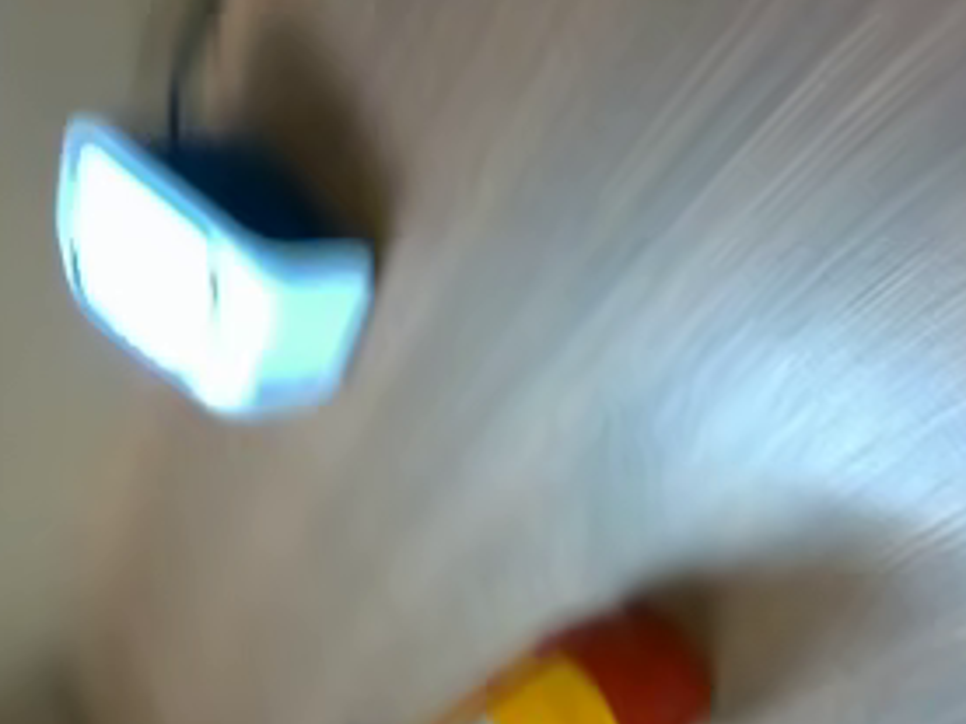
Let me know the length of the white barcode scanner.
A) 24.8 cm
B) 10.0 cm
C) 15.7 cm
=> C
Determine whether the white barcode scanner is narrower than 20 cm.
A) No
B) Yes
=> B
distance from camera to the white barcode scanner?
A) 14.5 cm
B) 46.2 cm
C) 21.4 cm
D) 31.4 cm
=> B
